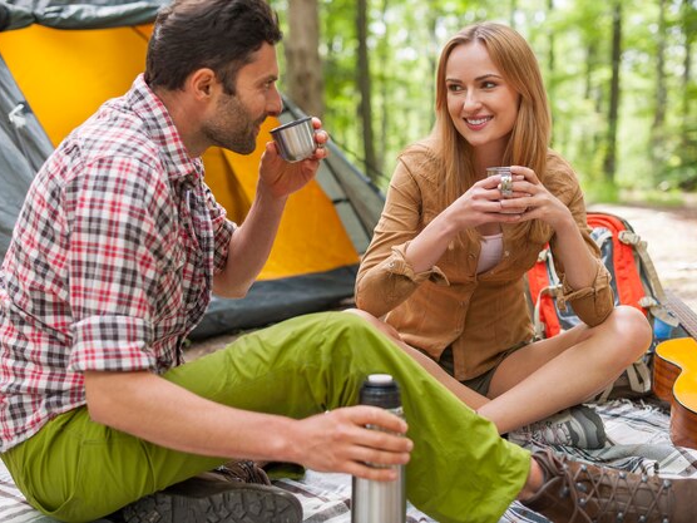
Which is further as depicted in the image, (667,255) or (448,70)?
(667,255)

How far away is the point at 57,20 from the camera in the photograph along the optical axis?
3770 millimetres

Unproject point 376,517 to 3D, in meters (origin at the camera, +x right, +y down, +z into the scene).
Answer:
(0.06, 0.54, 1.63)

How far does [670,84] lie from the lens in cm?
2210

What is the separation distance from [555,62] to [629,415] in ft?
68.5

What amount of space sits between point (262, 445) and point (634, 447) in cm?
154

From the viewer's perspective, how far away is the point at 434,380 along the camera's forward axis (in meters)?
1.70

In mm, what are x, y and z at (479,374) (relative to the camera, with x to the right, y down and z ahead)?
(469, 404, 2747)

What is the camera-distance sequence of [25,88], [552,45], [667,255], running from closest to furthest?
[25,88]
[667,255]
[552,45]

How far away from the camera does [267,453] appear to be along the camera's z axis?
59.4 inches

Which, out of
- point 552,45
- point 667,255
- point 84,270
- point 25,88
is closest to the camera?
point 84,270

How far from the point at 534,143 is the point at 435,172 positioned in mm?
343

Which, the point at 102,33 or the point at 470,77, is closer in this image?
the point at 470,77

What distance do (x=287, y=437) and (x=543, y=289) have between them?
201 centimetres

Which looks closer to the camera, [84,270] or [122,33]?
[84,270]

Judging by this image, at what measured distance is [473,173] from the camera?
2718 mm

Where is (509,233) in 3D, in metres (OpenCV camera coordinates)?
(0.54, -0.09, 2.58)

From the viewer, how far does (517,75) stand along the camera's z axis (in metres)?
2.50

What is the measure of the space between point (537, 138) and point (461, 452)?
1.26m

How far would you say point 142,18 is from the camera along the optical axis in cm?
399

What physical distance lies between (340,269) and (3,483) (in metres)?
2.72

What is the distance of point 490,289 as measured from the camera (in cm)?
275

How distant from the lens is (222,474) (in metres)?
2.17
